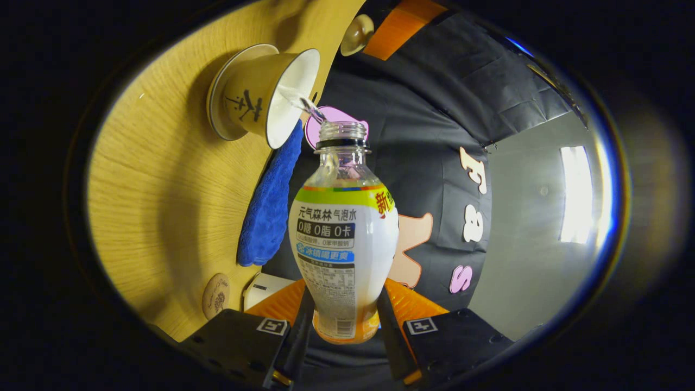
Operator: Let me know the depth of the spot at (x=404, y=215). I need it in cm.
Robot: 81.5cm
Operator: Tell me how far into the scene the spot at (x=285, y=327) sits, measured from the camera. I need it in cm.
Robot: 6.0cm
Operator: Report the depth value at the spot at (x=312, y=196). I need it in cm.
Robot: 8.0cm
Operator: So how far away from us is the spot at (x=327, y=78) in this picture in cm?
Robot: 84.5cm
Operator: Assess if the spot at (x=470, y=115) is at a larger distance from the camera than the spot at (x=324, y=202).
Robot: yes
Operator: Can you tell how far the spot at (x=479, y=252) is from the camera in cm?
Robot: 98.4cm
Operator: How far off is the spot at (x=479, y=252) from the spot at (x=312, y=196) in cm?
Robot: 142.4cm
